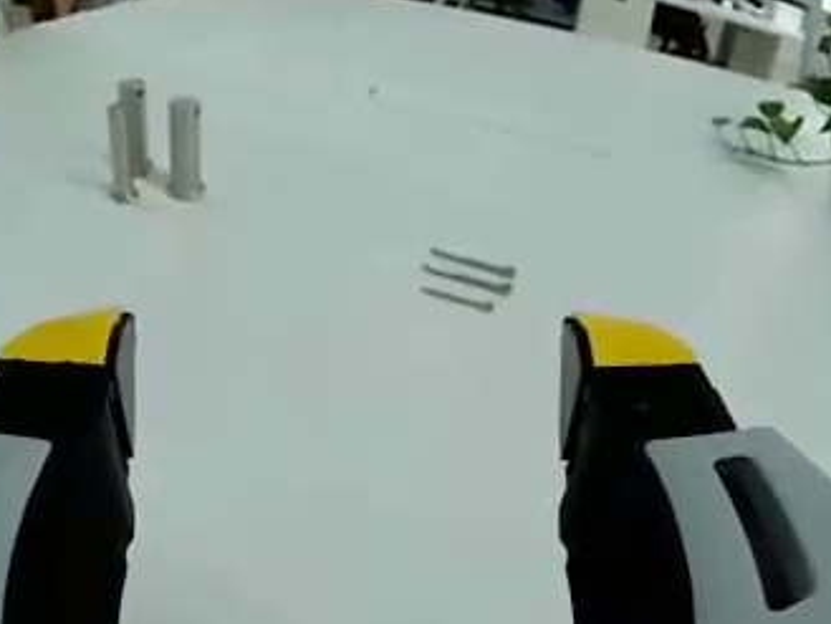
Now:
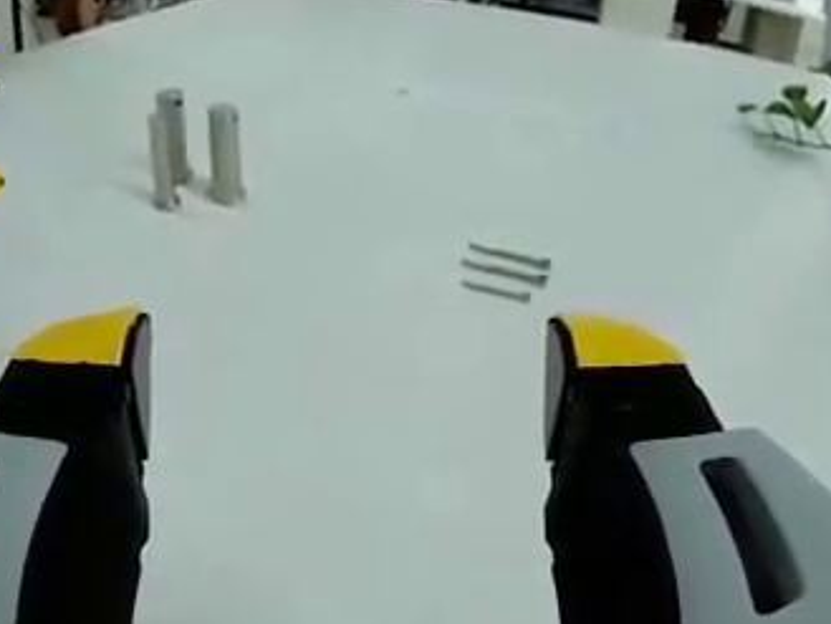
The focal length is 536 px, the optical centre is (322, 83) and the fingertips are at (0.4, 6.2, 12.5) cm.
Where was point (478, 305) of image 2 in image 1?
[442, 312]
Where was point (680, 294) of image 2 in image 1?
[659, 301]
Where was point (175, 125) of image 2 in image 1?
[135, 116]
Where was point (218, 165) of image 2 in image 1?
[177, 159]
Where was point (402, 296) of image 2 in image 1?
[364, 301]
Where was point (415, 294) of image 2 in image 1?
[377, 299]
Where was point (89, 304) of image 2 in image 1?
[62, 303]
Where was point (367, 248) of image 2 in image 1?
[329, 250]
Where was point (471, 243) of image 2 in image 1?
[433, 249]
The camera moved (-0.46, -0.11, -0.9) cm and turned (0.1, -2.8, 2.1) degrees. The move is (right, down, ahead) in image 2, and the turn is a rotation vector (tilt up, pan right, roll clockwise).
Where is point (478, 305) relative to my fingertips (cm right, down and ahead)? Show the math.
Match in image 1: (442, 312)
Lens distortion: too large to triangulate
Depth by eye ≈ 26.0 cm
Right of the camera ≈ 8.3 cm
Down from the camera ≈ 11.9 cm
Offset = (right, down, depth) - fingertips = (8.3, 11.9, 26.0) - (0.4, 6.2, 12.5) = (7.9, 5.7, 13.5) cm
Between the fingers? no
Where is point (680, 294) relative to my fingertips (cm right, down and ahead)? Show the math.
Match in image 1: (659, 301)
Lens distortion: too large to triangulate
Depth by eye ≈ 25.3 cm
Right of the camera ≈ 21.7 cm
Down from the camera ≈ 12.8 cm
Offset = (right, down, depth) - fingertips = (21.7, 12.8, 25.3) - (0.4, 6.2, 12.5) = (21.3, 6.6, 12.8) cm
Between the fingers? no
